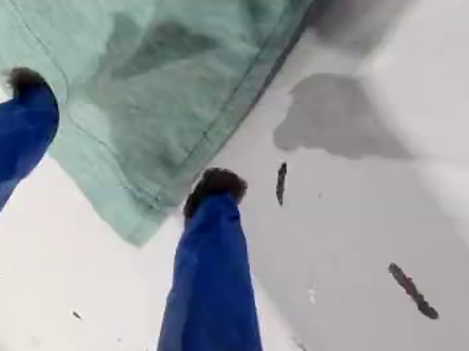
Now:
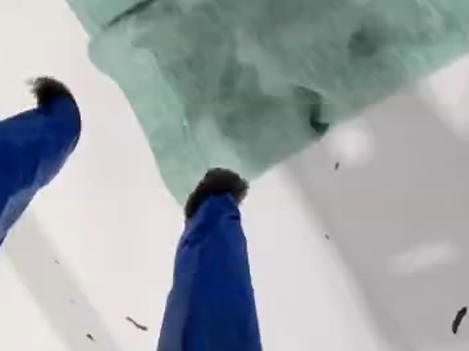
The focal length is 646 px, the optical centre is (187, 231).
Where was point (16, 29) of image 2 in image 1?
out of view
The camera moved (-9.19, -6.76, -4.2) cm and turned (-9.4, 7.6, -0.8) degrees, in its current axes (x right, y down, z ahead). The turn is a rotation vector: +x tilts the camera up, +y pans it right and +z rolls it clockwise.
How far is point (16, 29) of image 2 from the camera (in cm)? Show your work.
Same point in image 1: out of view, so can't triangulate
Depth by eye ≈ 24.2 cm
